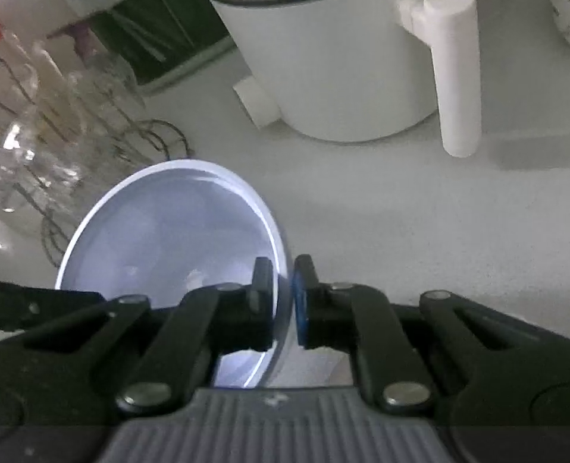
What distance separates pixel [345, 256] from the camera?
27.3 cm
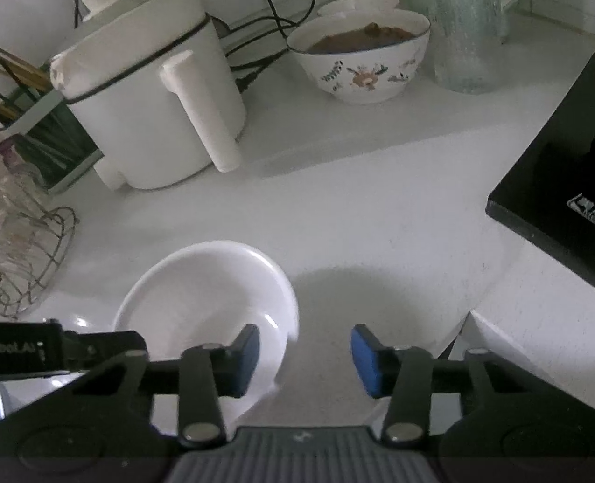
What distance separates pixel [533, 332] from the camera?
15.9 cm
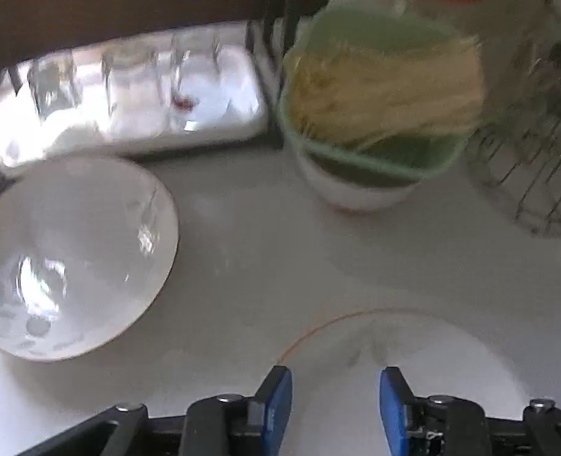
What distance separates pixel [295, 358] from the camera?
28.4 cm
